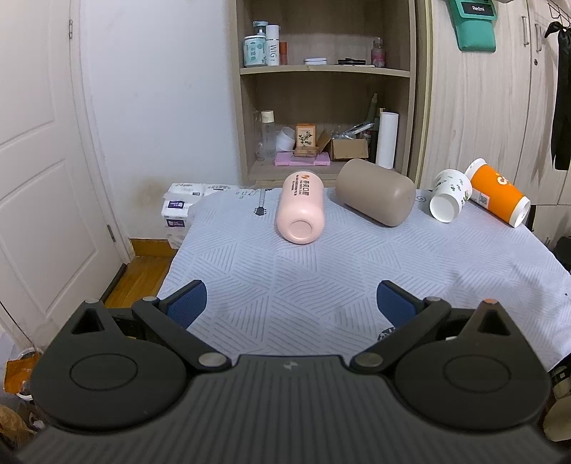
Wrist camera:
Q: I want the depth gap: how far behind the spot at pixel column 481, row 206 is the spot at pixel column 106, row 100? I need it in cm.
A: 52.8
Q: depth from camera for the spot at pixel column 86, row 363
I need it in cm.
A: 4.6
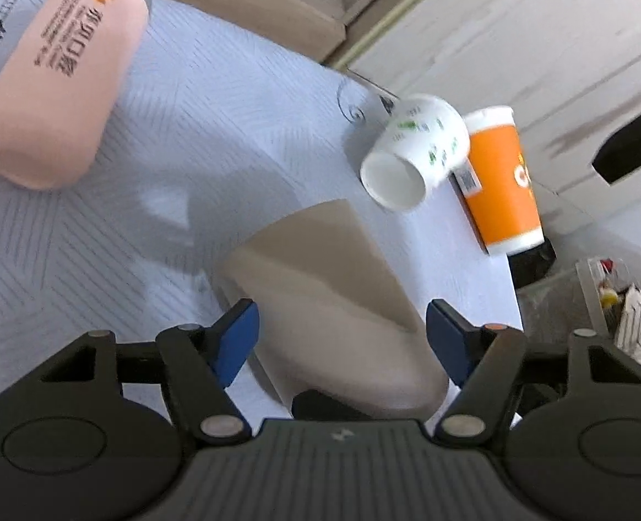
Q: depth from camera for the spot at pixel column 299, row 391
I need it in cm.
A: 16.5
